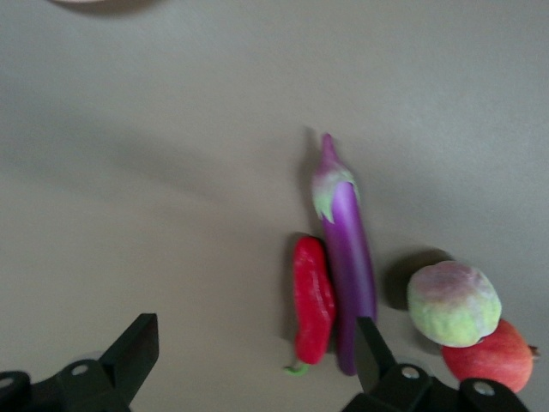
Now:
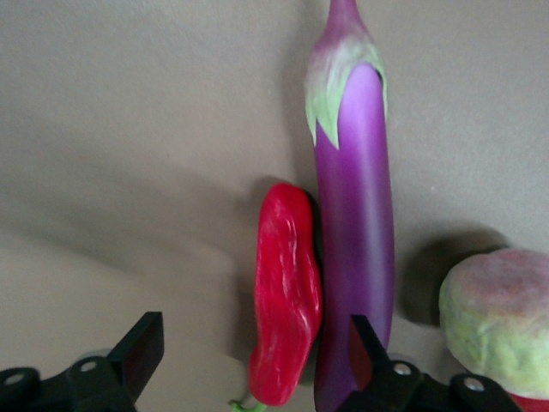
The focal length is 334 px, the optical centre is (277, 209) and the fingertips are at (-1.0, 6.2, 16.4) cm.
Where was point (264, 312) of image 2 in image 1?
[300, 310]
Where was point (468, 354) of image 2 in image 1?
[421, 326]
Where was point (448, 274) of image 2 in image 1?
[410, 278]
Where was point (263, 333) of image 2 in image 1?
[301, 322]
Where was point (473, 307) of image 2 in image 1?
[419, 299]
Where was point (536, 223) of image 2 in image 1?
[462, 243]
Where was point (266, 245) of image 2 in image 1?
[298, 273]
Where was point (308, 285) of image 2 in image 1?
[325, 293]
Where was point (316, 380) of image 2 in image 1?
[337, 349]
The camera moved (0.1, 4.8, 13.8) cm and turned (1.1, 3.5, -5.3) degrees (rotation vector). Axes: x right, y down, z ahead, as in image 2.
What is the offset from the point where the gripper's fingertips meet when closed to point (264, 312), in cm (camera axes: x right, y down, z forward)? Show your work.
Match in image 1: (300, 310)
Lens distortion: small
With the camera's turn undone = (300, 310) rotated by (-1.1, -3.5, 5.3) degrees = (270, 318)
Parallax in x = 270 - 264 = 6 px, too small to triangulate
Depth by eye: about 18.0 cm
Right of the camera = (x - centre x) * depth / focal length = (264 - 277) * 18.0 / 334 = -0.7 cm
Down from the camera = (y - centre y) * depth / focal length = (312 - 209) * 18.0 / 334 = 5.6 cm
From the fingertips = (right, down, depth) - fingertips = (-0.7, 5.6, 18.0) - (-1.0, 6.2, 16.4) = (0.3, -0.6, 1.6) cm
Would closing now pinch that exact spot? no
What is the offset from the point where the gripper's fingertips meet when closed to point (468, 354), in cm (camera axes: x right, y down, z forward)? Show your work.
Match in image 1: (421, 326)
Lens distortion: small
With the camera's turn undone = (421, 326) rotated by (-1.1, -3.5, 5.3) degrees = (387, 342)
Parallax in x = 387 - 468 = -81 px
Pixels from centre = 387 - 277 = 110 px
Depth = (focal length * move right - pixels from centre * move ahead) / parallax = (334 * 0.1 - 110 * 13.8) / (-81) = (33.4 - 1518) / (-81) = -1484.6 / (-81) = 18.3 cm
Right of the camera: about 10.6 cm
Down from the camera: about 8.1 cm
From the fingertips = (right, down, depth) - fingertips = (10.6, 8.1, 18.3) - (-1.0, 6.2, 16.4) = (11.6, 1.9, 1.9) cm
Would closing now pinch that exact spot? no
